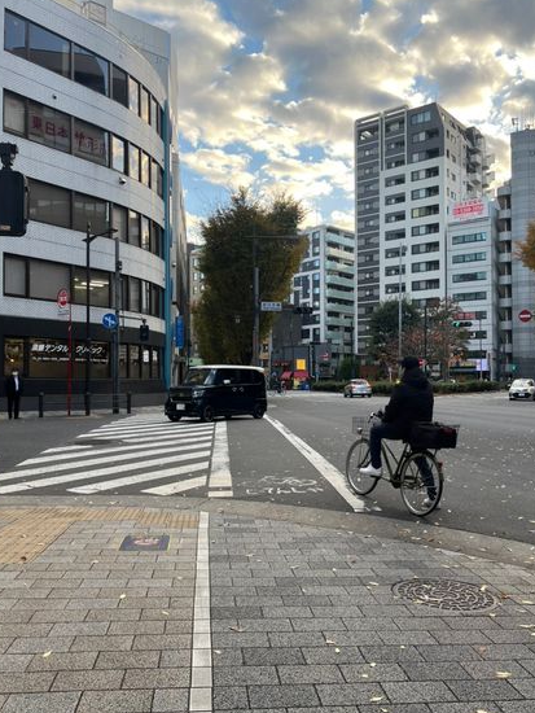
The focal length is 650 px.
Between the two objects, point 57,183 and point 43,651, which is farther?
point 57,183

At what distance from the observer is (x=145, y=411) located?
29613mm

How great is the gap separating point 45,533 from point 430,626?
4.00 m

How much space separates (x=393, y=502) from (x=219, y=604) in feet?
14.8

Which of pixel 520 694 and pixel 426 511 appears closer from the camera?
pixel 520 694

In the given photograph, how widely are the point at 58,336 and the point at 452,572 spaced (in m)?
28.3

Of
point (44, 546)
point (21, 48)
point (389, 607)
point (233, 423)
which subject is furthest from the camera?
point (21, 48)

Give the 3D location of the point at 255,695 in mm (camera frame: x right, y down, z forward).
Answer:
(-58, 1663, 3161)

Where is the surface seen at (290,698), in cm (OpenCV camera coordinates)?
(11, 166, 313)

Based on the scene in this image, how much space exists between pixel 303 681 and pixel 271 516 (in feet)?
13.7

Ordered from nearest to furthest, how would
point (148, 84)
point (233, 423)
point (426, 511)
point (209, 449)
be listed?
point (426, 511) → point (209, 449) → point (233, 423) → point (148, 84)

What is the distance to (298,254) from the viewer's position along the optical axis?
47.9 m

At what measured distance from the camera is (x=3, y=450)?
45.6 feet

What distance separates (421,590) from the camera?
479cm

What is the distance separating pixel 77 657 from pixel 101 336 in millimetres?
31242

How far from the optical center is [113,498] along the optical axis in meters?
8.67

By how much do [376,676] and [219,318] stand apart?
4612 cm

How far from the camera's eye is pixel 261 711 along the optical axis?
118 inches

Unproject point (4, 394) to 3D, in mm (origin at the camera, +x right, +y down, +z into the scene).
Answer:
(-11284, 1650, 28112)

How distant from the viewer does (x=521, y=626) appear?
407cm

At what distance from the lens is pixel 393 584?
16.2 feet

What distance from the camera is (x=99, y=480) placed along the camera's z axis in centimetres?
1014

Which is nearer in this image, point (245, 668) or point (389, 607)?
point (245, 668)
